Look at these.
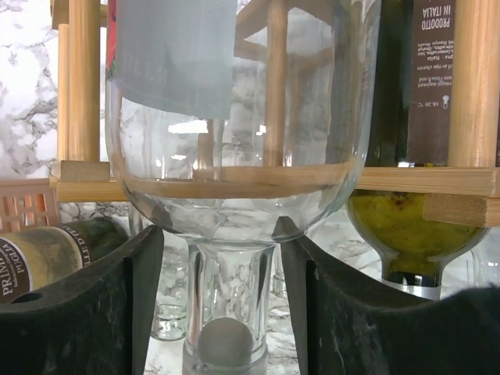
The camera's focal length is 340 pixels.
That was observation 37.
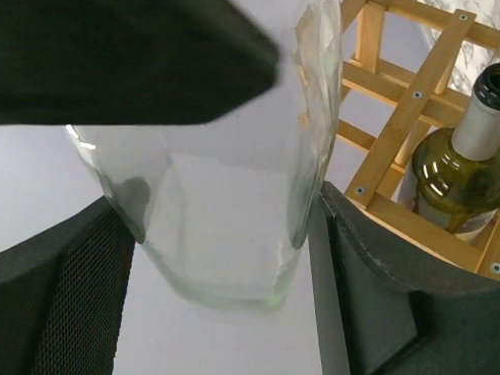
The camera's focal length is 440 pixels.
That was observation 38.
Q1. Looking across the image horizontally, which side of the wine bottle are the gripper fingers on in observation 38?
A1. left

